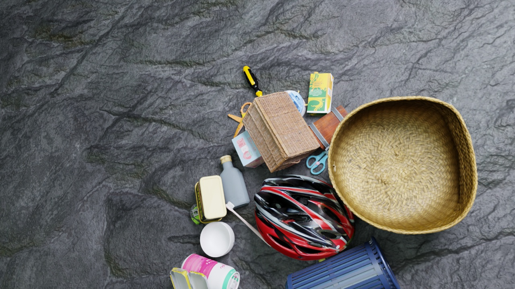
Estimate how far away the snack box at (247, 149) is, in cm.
109.9
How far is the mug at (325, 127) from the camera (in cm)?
101.0
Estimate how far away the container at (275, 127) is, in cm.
100.6
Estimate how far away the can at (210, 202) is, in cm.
111.0
